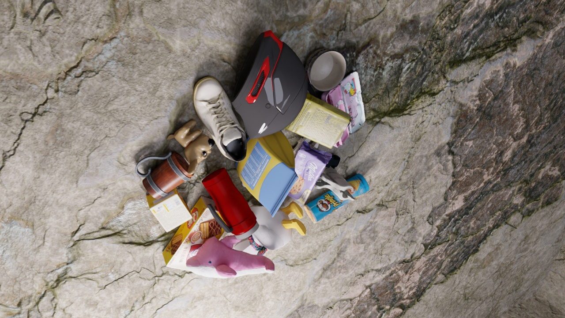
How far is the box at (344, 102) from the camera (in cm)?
122.9
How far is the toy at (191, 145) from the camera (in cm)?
104.7
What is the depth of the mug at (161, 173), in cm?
105.9
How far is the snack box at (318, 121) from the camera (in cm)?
113.3
